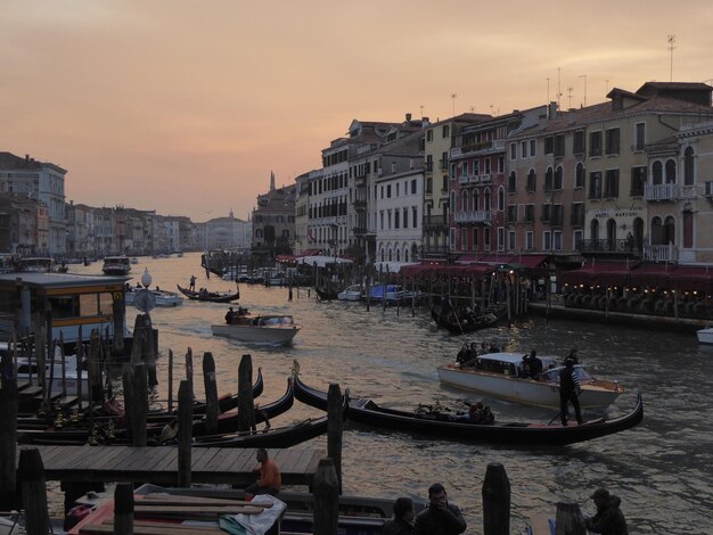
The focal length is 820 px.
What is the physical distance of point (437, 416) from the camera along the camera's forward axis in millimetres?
15914

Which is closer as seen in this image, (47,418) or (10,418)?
(10,418)

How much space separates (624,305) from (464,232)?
58.9ft

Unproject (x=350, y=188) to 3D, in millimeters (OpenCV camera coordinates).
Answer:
(-563, -7111, 73625)

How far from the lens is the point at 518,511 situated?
12477mm

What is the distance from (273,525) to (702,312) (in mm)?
28603

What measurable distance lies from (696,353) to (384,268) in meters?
35.1

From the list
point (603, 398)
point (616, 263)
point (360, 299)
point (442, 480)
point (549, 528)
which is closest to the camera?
point (549, 528)

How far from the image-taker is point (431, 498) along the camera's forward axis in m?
7.84

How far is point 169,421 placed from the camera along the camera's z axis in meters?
14.7

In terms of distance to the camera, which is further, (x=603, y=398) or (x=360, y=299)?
(x=360, y=299)

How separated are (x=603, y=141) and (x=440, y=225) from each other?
1646cm

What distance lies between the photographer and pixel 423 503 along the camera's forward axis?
34.2 feet

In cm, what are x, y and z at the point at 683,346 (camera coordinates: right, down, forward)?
(1173, 284, 2936)

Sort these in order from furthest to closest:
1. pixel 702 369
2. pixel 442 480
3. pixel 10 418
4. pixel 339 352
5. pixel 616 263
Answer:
pixel 616 263
pixel 339 352
pixel 702 369
pixel 442 480
pixel 10 418

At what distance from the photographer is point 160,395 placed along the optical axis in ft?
68.6

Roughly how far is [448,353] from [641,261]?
1451cm

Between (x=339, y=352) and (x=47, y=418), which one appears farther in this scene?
(x=339, y=352)

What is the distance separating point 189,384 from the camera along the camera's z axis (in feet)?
38.7

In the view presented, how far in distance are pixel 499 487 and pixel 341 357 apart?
20562mm

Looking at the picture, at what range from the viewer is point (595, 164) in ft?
139

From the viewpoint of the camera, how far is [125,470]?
11266mm

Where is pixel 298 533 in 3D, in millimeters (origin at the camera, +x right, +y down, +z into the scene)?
(-657, 3040, 9367)
